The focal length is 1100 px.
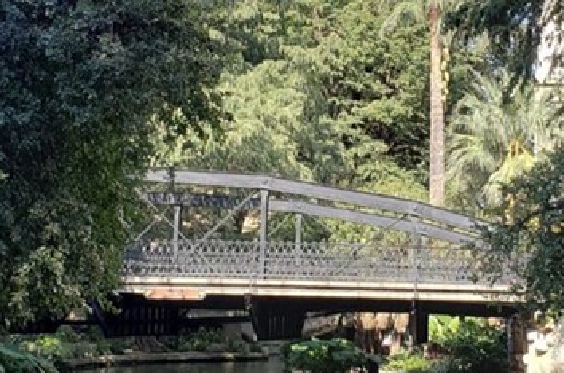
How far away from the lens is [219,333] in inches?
2752

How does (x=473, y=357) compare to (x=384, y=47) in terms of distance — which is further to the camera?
(x=384, y=47)

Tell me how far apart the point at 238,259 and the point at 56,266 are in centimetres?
1593

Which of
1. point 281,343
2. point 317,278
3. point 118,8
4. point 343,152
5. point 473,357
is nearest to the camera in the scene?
point 118,8

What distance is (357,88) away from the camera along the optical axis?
62.6 metres

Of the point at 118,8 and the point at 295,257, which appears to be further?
the point at 295,257

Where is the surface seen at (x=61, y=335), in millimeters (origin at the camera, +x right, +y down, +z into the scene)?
(-11740, 7924, 58318)

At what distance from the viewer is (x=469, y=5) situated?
15.1 meters

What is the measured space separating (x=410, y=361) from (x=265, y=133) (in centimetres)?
1135

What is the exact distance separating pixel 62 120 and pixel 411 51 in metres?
49.2

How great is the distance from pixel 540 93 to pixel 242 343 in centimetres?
3224

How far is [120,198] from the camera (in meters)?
21.5

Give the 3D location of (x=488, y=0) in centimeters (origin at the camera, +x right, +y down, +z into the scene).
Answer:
(274, -247, 1473)

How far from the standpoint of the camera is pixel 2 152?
15.6 meters

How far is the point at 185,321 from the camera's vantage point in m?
37.3

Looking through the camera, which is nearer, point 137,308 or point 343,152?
point 137,308

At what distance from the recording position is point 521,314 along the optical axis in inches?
1248

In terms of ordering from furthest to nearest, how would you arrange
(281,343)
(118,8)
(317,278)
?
1. (281,343)
2. (317,278)
3. (118,8)

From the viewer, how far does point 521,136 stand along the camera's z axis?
143ft

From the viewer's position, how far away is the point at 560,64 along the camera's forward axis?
56.4ft

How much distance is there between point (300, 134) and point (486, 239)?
2870cm

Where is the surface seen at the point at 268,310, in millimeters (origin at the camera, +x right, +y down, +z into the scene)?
(-429, 3912, 34765)

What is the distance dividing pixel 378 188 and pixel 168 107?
38898mm
